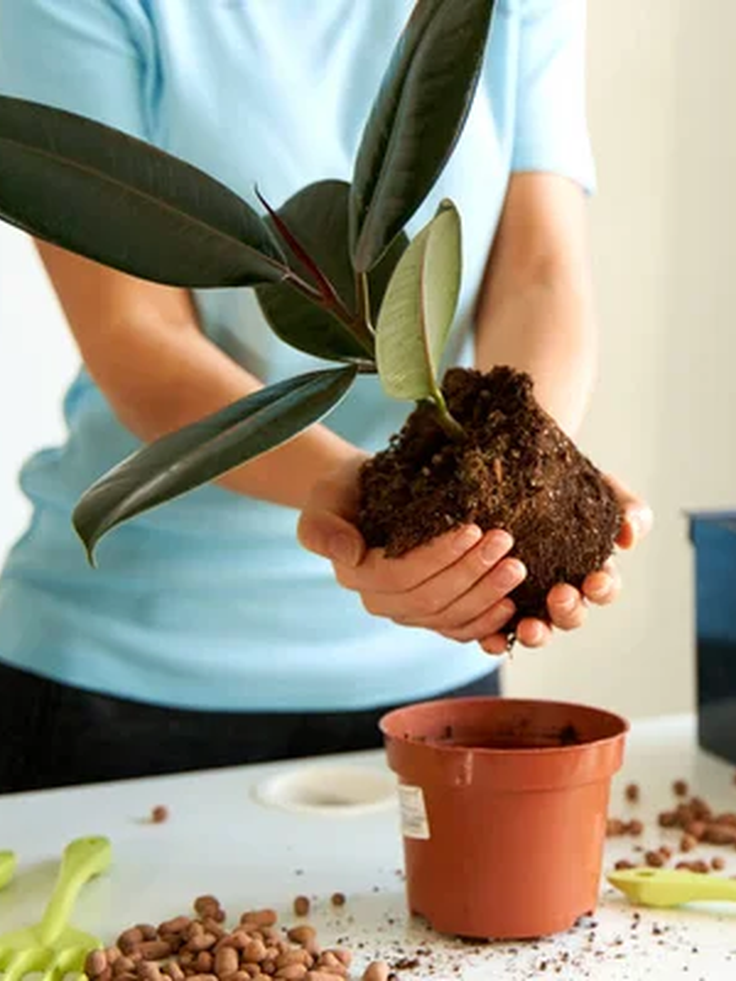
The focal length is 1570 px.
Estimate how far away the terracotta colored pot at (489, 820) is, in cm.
104.5
